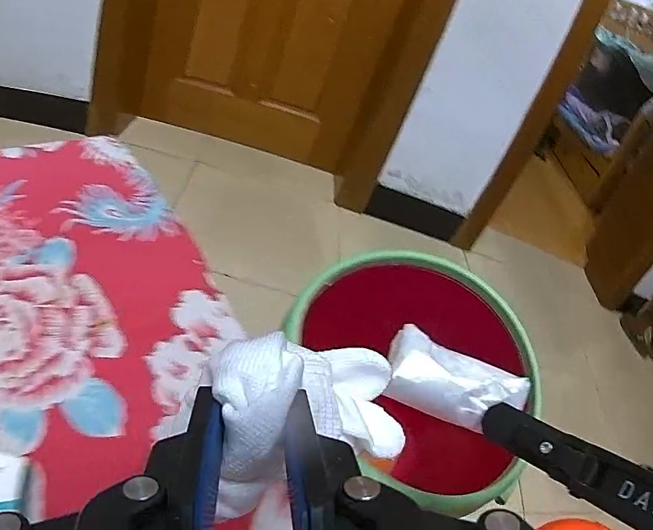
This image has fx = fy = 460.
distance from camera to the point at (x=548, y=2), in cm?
105.5 cm
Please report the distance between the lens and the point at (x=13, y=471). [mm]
152 mm
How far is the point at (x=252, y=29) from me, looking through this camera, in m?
1.349 m
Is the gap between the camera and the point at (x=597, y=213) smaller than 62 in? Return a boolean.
false
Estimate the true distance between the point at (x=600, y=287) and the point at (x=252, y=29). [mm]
1810 mm
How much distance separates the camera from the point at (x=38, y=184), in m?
0.324 m
